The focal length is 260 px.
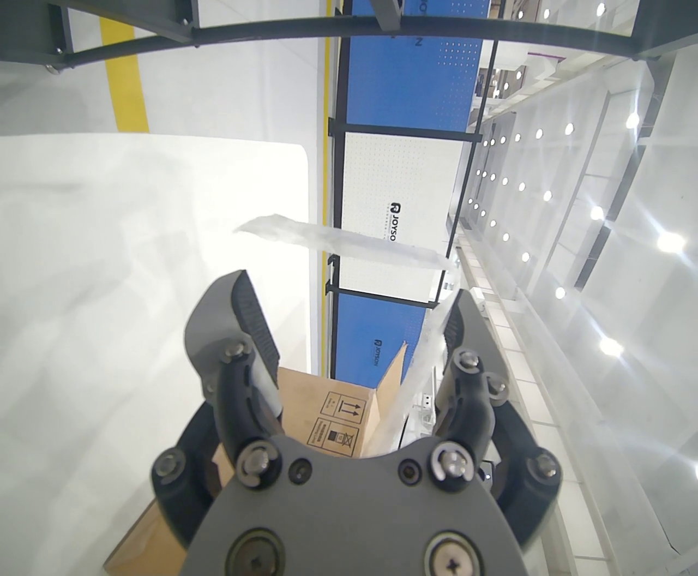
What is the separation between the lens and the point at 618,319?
3.490 meters

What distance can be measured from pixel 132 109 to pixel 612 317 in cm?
533.1

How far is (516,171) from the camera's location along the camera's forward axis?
561.3 centimetres

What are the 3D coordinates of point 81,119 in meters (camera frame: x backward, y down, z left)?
(-0.559, -0.401, 0.653)

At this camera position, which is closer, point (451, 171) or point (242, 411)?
point (242, 411)

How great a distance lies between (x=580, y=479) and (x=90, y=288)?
598.9 cm

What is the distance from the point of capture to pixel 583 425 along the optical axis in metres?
3.863

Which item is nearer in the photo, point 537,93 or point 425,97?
point 425,97

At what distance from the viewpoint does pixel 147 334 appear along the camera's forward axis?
18.2 centimetres

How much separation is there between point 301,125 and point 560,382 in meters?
5.482

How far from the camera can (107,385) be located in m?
0.159

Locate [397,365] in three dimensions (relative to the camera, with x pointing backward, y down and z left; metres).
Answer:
(-0.391, 0.116, -0.063)

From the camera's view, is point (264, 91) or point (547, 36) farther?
point (264, 91)

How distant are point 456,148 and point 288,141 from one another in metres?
1.256

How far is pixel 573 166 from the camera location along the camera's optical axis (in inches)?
164.41

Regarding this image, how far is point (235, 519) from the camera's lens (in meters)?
0.049

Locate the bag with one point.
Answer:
(349,246)

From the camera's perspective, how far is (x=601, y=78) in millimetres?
3468
